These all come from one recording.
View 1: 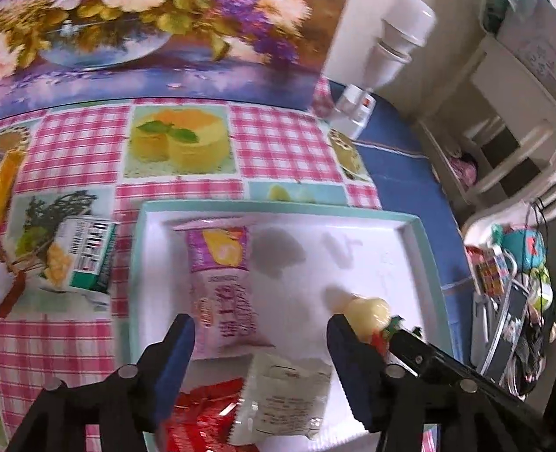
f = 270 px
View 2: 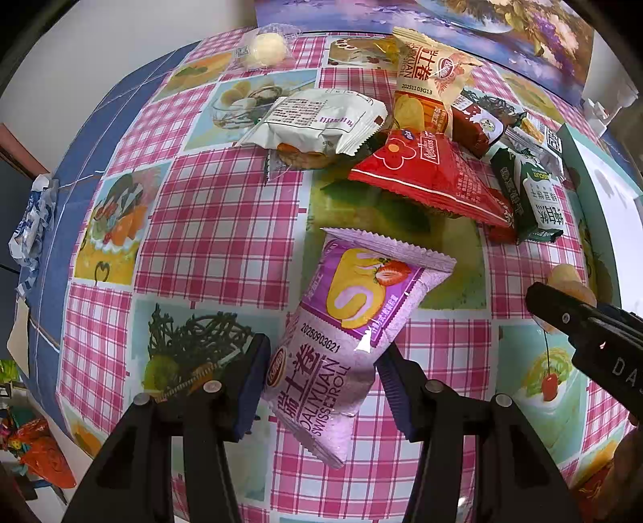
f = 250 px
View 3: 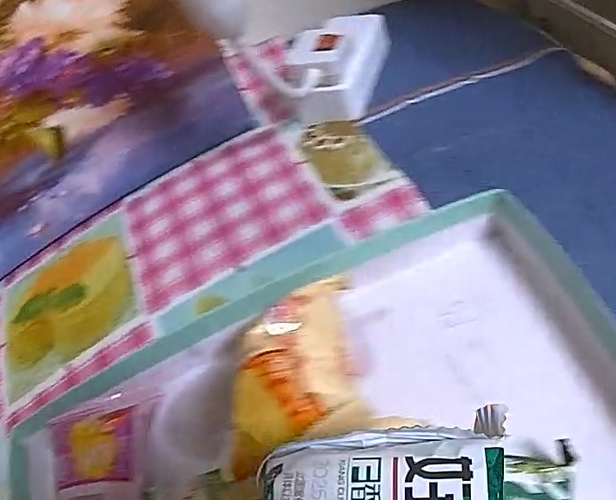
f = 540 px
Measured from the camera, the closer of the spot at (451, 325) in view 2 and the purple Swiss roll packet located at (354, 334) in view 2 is the purple Swiss roll packet located at (354, 334) in view 2.
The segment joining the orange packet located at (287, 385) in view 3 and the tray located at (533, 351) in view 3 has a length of 12 cm.
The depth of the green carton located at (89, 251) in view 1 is 16 cm.
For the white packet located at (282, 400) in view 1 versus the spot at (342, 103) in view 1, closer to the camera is the white packet located at (282, 400) in view 1.
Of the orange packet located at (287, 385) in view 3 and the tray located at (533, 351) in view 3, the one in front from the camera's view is the orange packet.
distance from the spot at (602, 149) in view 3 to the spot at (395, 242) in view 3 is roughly 16 cm
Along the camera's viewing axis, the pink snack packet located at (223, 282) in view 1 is 17 cm out.
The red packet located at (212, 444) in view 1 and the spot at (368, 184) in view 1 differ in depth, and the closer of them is the red packet located at (212, 444) in view 1.
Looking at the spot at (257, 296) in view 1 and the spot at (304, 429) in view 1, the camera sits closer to the spot at (304, 429) in view 1.
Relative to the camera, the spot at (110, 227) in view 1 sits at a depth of 18 cm.
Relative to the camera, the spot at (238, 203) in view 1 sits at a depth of 22 cm.
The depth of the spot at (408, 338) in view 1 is 16 cm.
